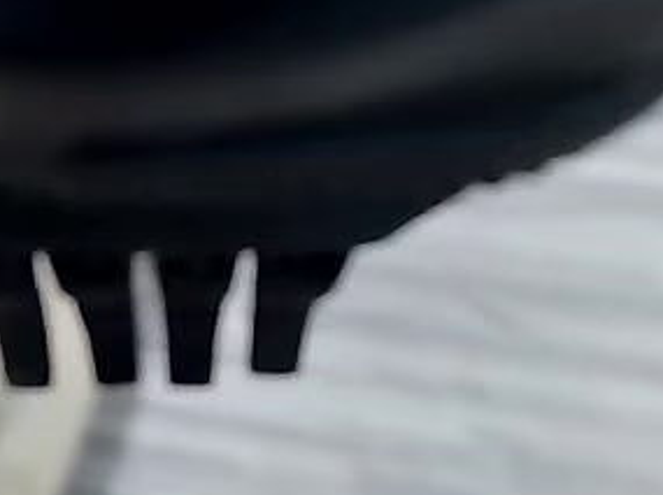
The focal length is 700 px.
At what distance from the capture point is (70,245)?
0.070 meters

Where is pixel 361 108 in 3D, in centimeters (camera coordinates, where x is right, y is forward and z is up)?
(0.2, 6.2, 1.1)

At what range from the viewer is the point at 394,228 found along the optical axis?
0.256 feet

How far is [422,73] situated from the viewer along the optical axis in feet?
0.201

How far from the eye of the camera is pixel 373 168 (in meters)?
0.068

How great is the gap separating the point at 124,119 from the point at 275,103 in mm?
12

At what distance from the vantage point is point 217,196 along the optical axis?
0.067 m

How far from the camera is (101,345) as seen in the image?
0.133 meters

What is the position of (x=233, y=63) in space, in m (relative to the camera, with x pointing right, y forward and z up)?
(-0.007, 0.054, 0.013)

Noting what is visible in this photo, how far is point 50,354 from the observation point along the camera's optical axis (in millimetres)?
126

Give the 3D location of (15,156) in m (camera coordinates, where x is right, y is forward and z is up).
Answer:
(-0.026, 0.056, 0.008)

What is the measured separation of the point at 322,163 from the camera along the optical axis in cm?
6.6

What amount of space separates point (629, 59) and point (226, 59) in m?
0.035

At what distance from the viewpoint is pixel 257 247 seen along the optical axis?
0.075 metres
